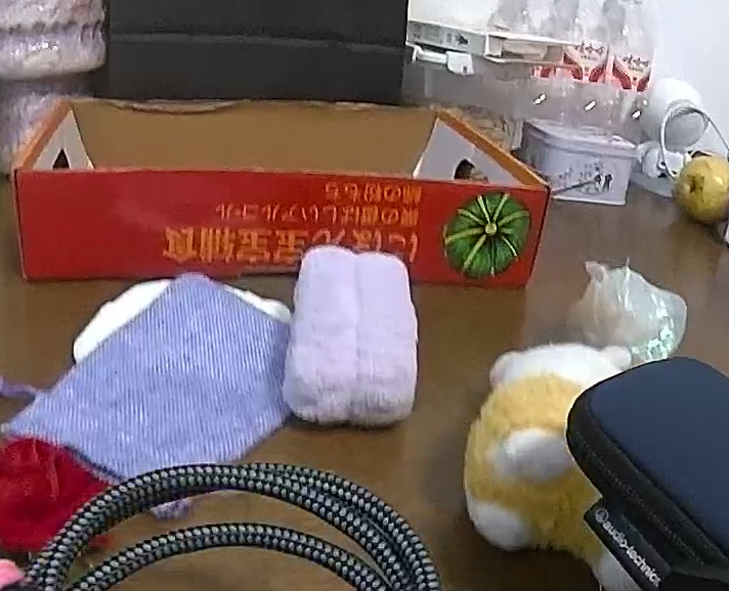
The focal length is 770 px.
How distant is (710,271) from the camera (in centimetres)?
61.5

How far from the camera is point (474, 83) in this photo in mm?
685

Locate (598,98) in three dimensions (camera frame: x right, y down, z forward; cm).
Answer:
(25.8, -21.7, 78.7)

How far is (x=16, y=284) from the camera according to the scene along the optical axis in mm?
429

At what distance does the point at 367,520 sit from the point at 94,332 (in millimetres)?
242

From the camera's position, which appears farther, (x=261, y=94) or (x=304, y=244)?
(x=261, y=94)

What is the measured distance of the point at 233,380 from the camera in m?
0.343

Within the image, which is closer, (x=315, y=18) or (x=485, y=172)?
(x=485, y=172)

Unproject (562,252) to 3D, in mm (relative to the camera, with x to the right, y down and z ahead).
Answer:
(156, -37, 588)

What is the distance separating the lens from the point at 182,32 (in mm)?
611

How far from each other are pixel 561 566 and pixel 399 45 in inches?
19.65

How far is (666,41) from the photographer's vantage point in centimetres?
82.9

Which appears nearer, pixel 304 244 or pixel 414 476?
pixel 414 476

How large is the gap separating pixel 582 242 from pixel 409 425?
338mm

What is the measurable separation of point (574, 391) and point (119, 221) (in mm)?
275

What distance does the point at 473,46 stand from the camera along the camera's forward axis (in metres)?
0.653

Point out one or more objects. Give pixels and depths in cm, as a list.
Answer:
- plush toy [518,450]: 25.2 cm
- lilac rolled towel [354,337]: 31.8 cm
- red cardboard box [283,205]: 44.3 cm
- purple pouch [160,389]: 32.5 cm
- red fabric rose [16,486]: 22.1 cm

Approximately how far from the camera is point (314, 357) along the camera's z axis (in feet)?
1.021
